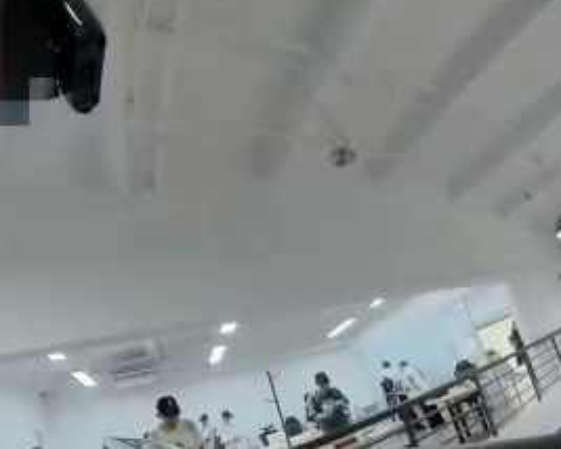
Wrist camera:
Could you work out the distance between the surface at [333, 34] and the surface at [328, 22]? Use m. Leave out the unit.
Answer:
0.11
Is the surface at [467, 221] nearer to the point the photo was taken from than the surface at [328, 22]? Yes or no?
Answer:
no
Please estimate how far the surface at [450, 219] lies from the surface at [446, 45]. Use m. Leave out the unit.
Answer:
2.72
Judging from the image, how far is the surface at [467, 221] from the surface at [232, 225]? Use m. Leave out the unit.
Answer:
3.75
